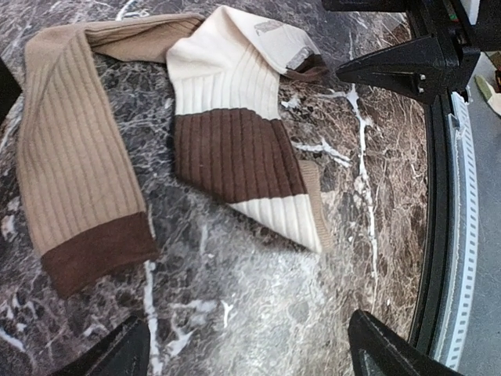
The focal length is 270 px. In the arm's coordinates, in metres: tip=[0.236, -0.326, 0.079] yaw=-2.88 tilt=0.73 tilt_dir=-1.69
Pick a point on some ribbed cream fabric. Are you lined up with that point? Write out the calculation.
Ribbed cream fabric: at (81, 192)
Spot straight below the gripper: (216, 304)
Gap right in the picture ≈ -0.084 m
Gap up in the picture ≈ 0.063 m
Picture right, in the arm's axes = (cos(yaw), sin(yaw)) = (cos(-2.88), sin(-2.88)) = (-0.966, -0.259)
Picture up, in the arm's axes = (-sin(yaw), cos(yaw)) = (0.259, -0.966)
Move = gap right × picture right + gap up × picture up = -0.084 × (-0.966, -0.259) + 0.063 × (0.259, -0.966) = (0.097, -0.039) m
Goal = tip + move = (0.236, -0.326) + (0.097, -0.039) = (0.333, -0.365) m
Distance to move = √(0.097² + (-0.039)²) = 0.105 m
Lined up (within 0.02 m)? 0.105 ≥ 0.02, so no
